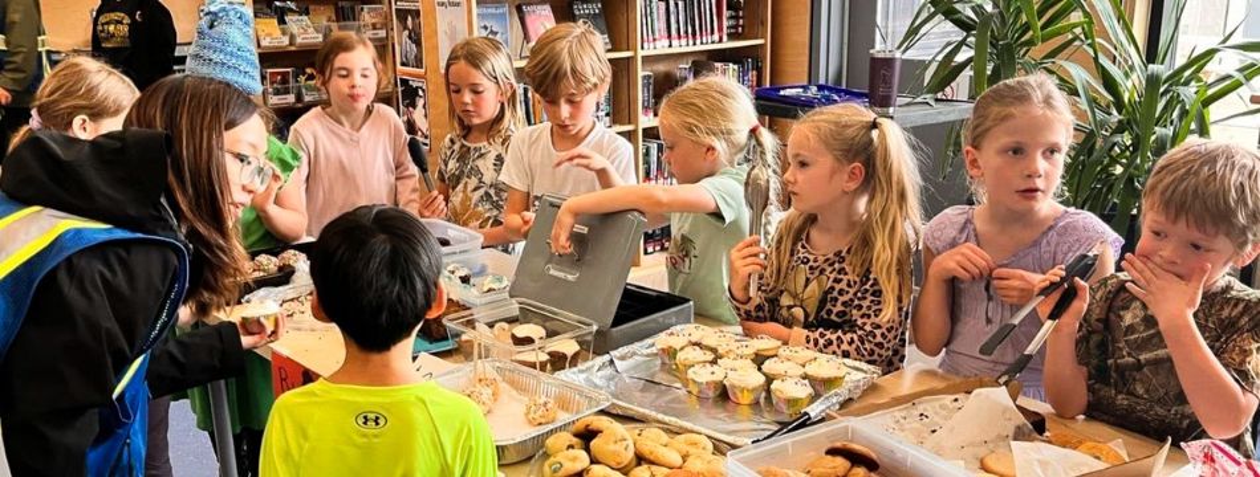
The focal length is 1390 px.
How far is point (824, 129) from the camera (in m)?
2.277
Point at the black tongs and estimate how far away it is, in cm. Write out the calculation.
Location: (1051, 319)
Edges: (998, 383), (1102, 243)
Apparent size = sqrt((1102 - 998)**2 + (383 - 243)**2) = 174 px
Physical size ~ 24.7 cm
Distance = focal length * physical size / apparent size = 1390 * 24.7 / 174 = 197.3 cm
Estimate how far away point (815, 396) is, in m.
1.994
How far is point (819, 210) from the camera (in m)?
2.300
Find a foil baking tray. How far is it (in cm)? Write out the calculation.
Location: (686, 408)
Edges: (556, 374), (858, 395)
Apparent size = sqrt((858 - 556)**2 + (395 - 374)**2) = 303 px
Physical size ~ 44.1 cm
Distance = focal length * physical size / apparent size = 1390 * 44.1 / 303 = 202.3 cm
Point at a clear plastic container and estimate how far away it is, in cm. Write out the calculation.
Location: (515, 314)
Edges: (446, 325), (590, 342)
Apparent size = sqrt((590 - 446)**2 + (342 - 325)**2) = 145 px
Physical size ~ 22.9 cm
Distance = focal length * physical size / apparent size = 1390 * 22.9 / 145 = 219.5 cm
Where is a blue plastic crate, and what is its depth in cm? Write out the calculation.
Location: (812, 96)
Edges: (756, 93), (868, 97)
Apparent size = sqrt((868 - 756)**2 + (97 - 93)**2) = 112 px
Physical size ~ 28.2 cm
Distance = focal length * physical size / apparent size = 1390 * 28.2 / 112 = 350.0 cm
